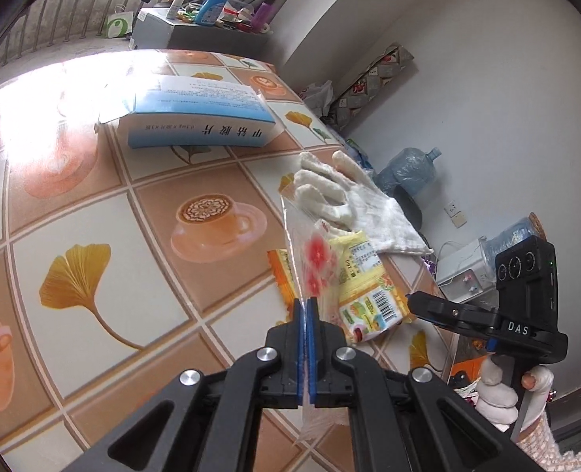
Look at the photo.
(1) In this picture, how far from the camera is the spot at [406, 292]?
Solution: 23.4cm
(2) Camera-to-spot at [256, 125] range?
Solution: 19.5cm
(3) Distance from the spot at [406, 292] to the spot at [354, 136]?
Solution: 155.6cm
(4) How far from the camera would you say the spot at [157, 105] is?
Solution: 13.7cm
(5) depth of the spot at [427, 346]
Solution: 20.9cm
